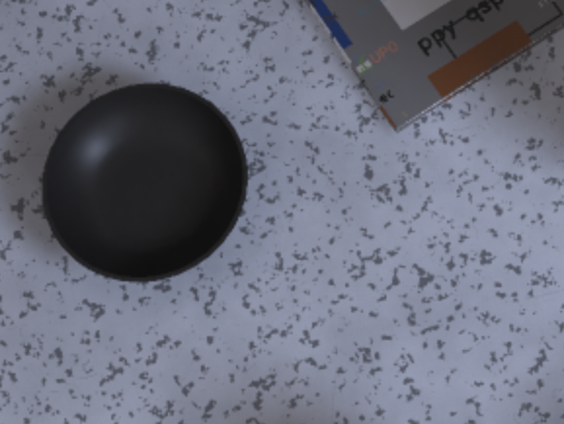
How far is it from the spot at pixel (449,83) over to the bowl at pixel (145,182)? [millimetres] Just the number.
198
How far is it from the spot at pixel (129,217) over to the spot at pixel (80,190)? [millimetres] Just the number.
35
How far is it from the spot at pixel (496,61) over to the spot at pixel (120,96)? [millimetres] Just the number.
233
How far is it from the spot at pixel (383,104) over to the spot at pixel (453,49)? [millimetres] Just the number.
56
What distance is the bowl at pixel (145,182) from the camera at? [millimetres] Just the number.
917
